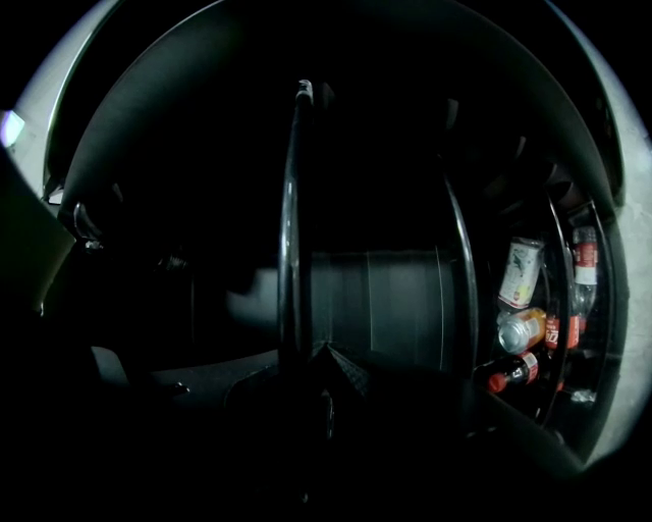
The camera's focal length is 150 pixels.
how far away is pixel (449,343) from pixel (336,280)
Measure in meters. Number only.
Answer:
0.25
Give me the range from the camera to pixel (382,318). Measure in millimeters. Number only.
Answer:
248
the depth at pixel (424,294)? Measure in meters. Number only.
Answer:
0.24
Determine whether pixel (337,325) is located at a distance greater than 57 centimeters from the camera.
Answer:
no
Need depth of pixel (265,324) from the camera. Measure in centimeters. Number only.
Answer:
27
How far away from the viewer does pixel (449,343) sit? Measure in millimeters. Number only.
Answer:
226
